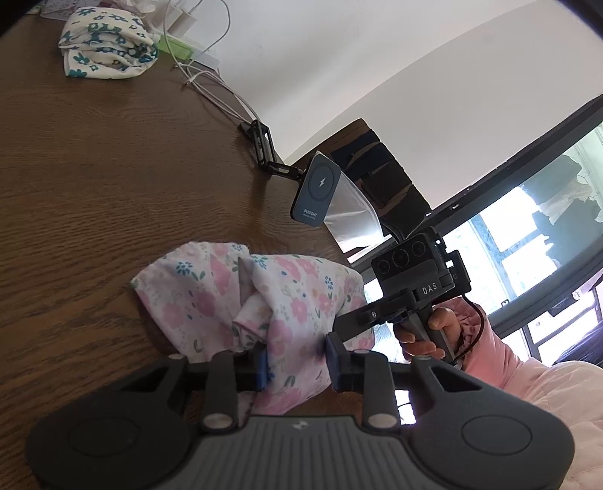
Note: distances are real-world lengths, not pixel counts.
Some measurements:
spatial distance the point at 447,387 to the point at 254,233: 25 centimeters.
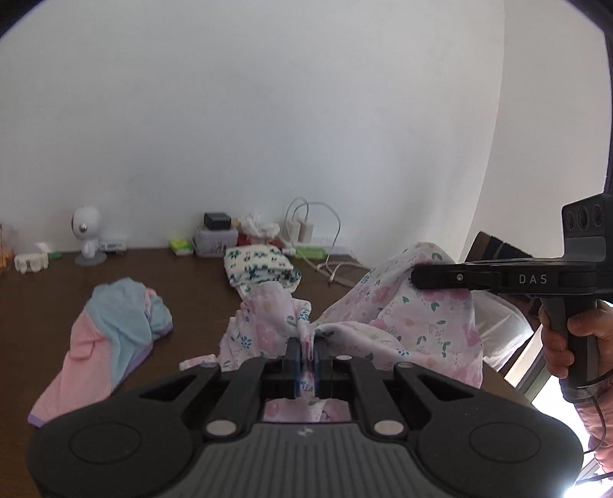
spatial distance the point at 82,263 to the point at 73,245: 11 centimeters.
